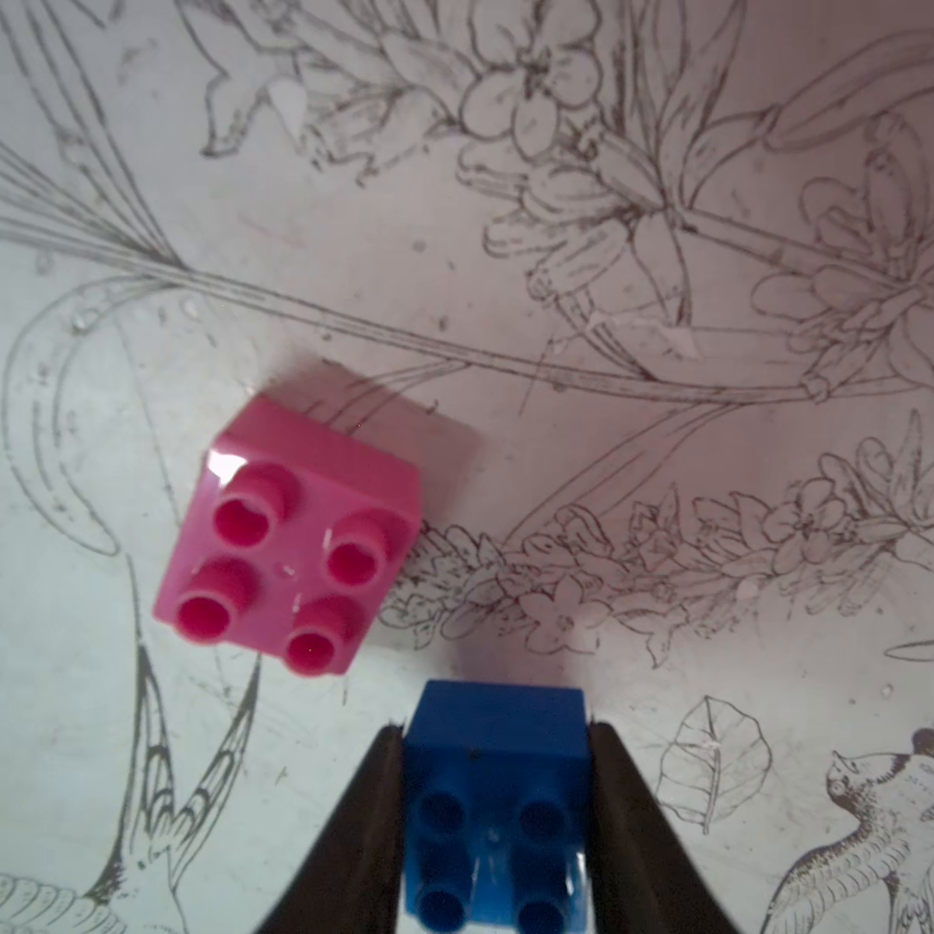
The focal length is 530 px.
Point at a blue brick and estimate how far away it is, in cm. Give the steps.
Pixel: (494, 741)
Endpoints: (405, 805), (588, 810)
Size in pixels = √((588 − 405)² + (810 − 805)²) = 183 px
True size ≈ 2.8 cm
Distance = focal length × true size ÷ size in pixels = 530 × 2.8 ÷ 183 = 8.1 cm
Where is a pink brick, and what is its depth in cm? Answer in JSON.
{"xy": [302, 517], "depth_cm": 7.9}
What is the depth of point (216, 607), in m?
0.08
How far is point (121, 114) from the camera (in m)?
0.07
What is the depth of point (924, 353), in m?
0.11
